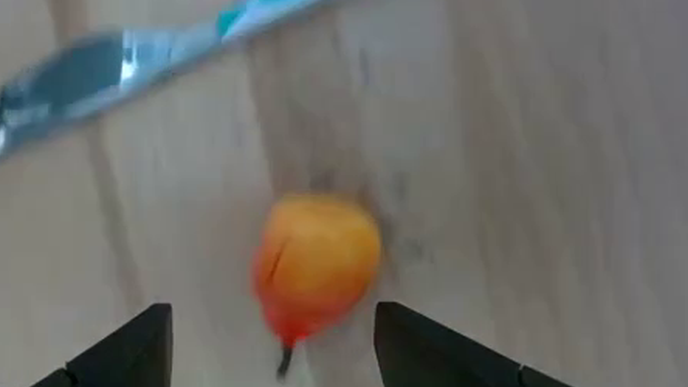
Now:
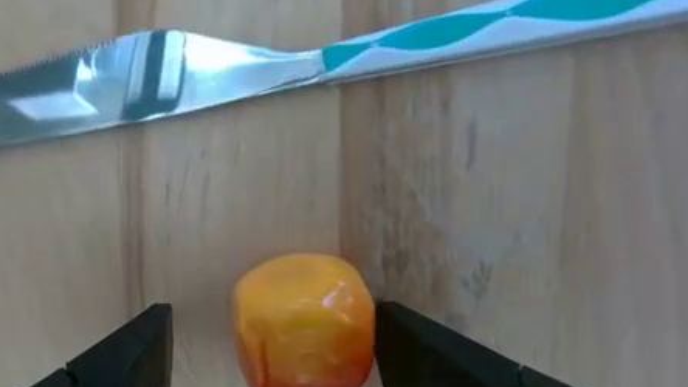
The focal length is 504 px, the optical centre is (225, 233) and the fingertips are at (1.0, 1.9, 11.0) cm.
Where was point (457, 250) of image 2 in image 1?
[374, 162]
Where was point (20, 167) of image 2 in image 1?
[21, 167]
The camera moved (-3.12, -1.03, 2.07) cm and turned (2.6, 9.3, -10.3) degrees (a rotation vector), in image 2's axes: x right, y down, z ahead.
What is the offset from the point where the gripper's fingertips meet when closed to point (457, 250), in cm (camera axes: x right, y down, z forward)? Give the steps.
Match in image 1: (374, 162)
Lens distortion: small
Corrected for the turn = (374, 162) rotated by (-2.6, -9.3, 10.3) degrees = (296, 207)
Disparity in x = 296 - 457 = -161 px
Pixels from centre = 296 - 225 = 71 px
Depth = (focal length * move right - pixels from centre * move ahead) / disparity = (504 * (-3.12) - 71 * 2.07) / (-161) = (-1572.48 - 146.97) / (-161) = -1719.45 / (-161) = 10.7 cm
Right of the camera = (x - centre x) * depth / focal length = (457 - 225) * 10.7 / 504 = 4.9 cm
Down from the camera = (y - centre y) * depth / focal length = (250 - 233) * 10.7 / 504 = 0.4 cm
From the fingertips = (right, down, depth) - fingertips = (4.9, 0.4, 10.7) - (1.0, 1.9, 11.0) = (3.9, -1.5, -0.3) cm
If I closed now, would that point be between the fingertips? maybe
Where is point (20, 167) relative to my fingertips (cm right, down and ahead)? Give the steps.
Match in image 1: (21, 167)
Lens distortion: small
Corrected for the turn = (21, 167) rotated by (-2.6, -9.3, 10.3) degrees = (-65, 140)
Disparity in x = -65 - 20 = -85 px
Pixels from centre = -65 - 225 = -290 px
Depth = (focal length * move right - pixels from centre * move ahead) / disparity = (504 * (-3.12) - (-290) * 2.07) / (-85) = (-1572.48 - (-600.3)) / (-85) = -972.18 / (-85) = 11.4 cm
Right of the camera = (x - centre x) * depth / focal length = (20 - 225) * 11.4 / 504 = -4.6 cm
Down from the camera = (y - centre y) * depth / focal length = (167 - 233) * 11.4 / 504 = -1.5 cm
From the fingertips = (right, down, depth) - fingertips = (-4.6, -1.5, 11.4) - (1.0, 1.9, 11.0) = (-5.6, -3.4, 0.4) cm
If I closed now, would that point be between the fingertips? no
